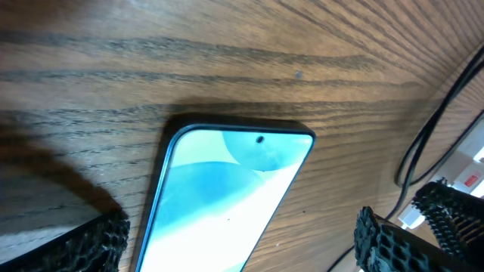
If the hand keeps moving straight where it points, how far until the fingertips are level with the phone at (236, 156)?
In the gripper's forward direction, the gap from the tips to the phone measures 0.016 meters.
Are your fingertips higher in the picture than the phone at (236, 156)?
No.
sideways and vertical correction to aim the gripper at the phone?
In the plane at right angles to the fingers, the tool must move to align with the phone by 0.002 meters to the left and 0.021 meters up.
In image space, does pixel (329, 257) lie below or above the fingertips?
In the photo, pixel (329, 257) is below the fingertips.
